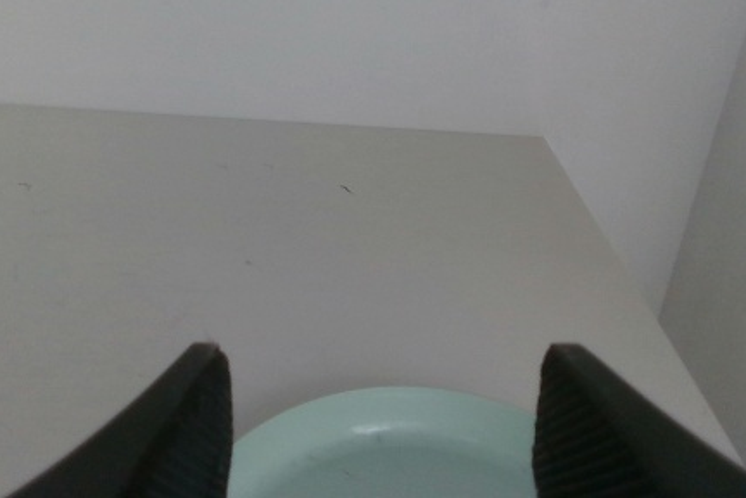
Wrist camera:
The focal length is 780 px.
Compared with the fingertips, the pale mint green bowl @ (408, 443) sits off to the side by 2 cm right.
The pale mint green bowl @ (408, 443) lies ahead of the gripper tips, along the gripper axis, by 17 cm.
To bring the jaws onto the pale mint green bowl @ (408, 443) vertically in the wrist view, the gripper should travel 14 cm down.
